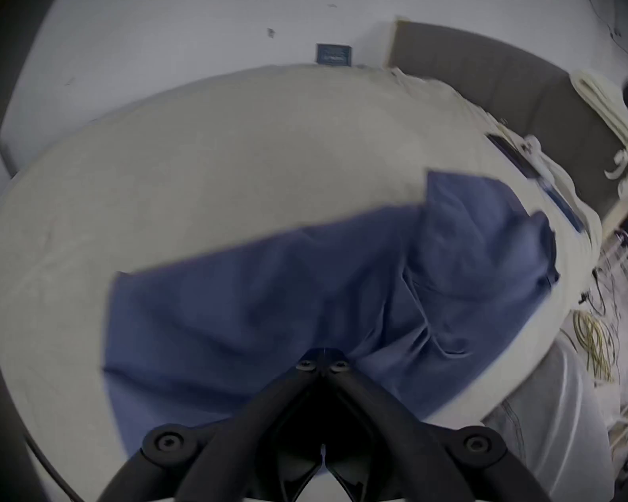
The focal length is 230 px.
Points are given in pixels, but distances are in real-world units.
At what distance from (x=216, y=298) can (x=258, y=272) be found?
36mm

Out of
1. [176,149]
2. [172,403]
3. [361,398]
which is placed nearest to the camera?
[361,398]

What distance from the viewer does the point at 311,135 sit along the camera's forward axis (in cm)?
30.5

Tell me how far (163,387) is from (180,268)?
0.09m

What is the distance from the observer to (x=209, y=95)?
455 millimetres

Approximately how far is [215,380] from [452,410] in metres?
0.17

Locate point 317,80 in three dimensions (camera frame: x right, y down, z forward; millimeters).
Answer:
(5, -498, 538)

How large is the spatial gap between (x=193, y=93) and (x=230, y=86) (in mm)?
118

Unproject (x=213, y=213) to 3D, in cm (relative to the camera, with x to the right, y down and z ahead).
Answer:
(-9.9, -3.7, 20.5)

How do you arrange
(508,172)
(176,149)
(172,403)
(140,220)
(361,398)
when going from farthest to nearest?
(508,172)
(176,149)
(140,220)
(172,403)
(361,398)

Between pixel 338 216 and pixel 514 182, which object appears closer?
pixel 338 216

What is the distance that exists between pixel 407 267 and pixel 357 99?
0.44 m

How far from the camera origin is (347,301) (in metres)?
0.15

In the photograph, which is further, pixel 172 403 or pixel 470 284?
pixel 470 284

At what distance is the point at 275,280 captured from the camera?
0.16m

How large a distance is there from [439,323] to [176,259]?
0.22 metres

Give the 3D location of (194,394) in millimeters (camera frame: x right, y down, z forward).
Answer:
(-77, 91, 112)

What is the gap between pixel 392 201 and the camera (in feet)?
0.76

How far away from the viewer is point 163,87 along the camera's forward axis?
684 millimetres

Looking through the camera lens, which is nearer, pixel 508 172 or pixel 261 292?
pixel 261 292

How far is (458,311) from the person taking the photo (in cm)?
15.4

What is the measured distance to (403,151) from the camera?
11.78 inches

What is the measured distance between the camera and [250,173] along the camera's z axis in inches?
9.59
